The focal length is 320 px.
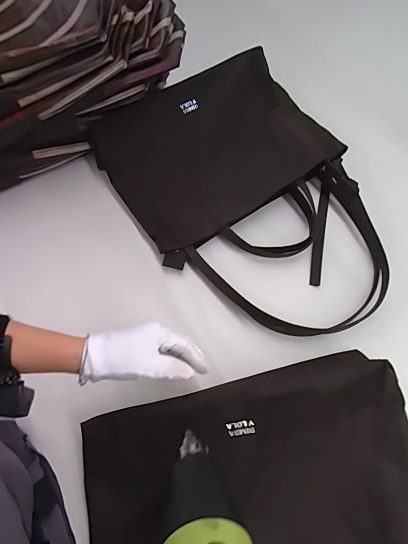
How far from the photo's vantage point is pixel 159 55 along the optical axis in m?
0.54

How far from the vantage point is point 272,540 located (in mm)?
355

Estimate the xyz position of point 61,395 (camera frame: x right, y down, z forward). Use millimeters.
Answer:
(-195, 168, 441)

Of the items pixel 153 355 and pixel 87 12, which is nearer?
pixel 153 355

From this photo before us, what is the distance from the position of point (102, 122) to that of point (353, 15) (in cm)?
80.9

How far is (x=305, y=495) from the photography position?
0.37 meters

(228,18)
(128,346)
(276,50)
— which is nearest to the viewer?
(128,346)

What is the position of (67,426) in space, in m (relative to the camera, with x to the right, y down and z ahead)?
(-0.186, 0.211, 0.440)

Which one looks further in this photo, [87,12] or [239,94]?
[239,94]

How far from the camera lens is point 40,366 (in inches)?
13.61

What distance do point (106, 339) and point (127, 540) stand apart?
0.736 feet

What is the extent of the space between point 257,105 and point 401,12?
2.881ft

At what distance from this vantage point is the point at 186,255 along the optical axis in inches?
20.47

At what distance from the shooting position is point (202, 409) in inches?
14.92

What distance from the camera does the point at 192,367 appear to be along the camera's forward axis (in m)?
0.38

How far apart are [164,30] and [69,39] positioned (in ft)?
0.59

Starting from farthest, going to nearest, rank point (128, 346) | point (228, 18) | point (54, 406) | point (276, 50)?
point (228, 18) → point (276, 50) → point (54, 406) → point (128, 346)

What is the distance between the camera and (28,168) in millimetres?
582

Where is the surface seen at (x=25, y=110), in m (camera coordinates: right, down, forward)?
(-0.257, -0.233, 0.465)

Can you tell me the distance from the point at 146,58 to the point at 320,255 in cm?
43.4

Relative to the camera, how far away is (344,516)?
352 millimetres

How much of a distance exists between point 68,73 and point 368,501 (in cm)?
66.4

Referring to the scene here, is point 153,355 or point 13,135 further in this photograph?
point 13,135
